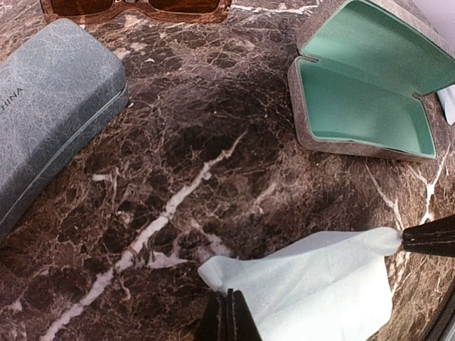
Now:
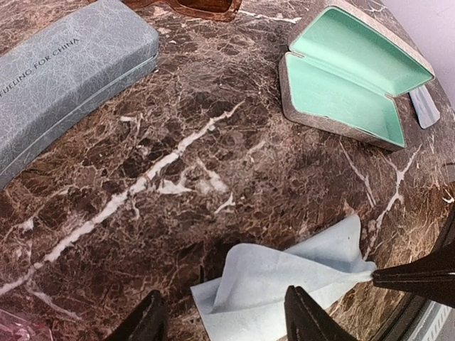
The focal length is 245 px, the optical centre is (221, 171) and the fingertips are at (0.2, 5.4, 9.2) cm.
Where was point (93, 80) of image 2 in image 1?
[44, 145]
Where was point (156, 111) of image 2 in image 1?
[135, 163]
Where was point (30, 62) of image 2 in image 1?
out of view
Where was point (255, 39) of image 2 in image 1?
[255, 41]
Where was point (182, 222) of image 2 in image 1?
[180, 298]
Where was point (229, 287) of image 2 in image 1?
out of view
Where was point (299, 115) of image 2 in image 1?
[318, 144]
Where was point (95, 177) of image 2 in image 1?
[74, 254]
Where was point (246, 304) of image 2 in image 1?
out of view
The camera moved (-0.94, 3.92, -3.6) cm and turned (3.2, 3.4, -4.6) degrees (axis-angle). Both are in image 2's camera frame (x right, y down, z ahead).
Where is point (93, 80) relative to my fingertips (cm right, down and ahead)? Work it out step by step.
In image 1: (44, 145)
Lens distortion: too large to triangulate
Depth ≈ 12.1 cm
Right of the camera ≈ -7.4 cm
Down from the camera ≈ -5.2 cm
From the fingertips = (right, down, depth) − fingertips = (-7.4, -5.2, 12.1) − (0.2, 5.4, 9.2) = (-7.6, -10.6, 2.9) cm
Between the fingers? no
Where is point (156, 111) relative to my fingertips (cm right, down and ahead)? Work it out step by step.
In image 1: (135, 163)
Lens distortion: small
Without the rotation = (135, 163) rotated by (-3.2, -3.4, 4.6) degrees = (119, 169)
Shift in y = 169 − 111 = 58 px
Pixels from centre = 169 − 171 = -2 px
Depth = (focal length × move down − pixels from centre × move ahead) / shift = (245 × 3.92 − (-2) × (-3.6)) / 58 = (960.4 − 7.2) / 58 = 953.2 / 58 = 16.4 cm
Right of the camera ≈ -4.5 cm
Down from the camera ≈ -4.2 cm
From the fingertips = (right, down, depth) − fingertips = (-4.5, -4.2, 16.4) − (0.2, 5.4, 9.2) = (-4.7, -9.6, 7.2) cm
Between the fingers? no
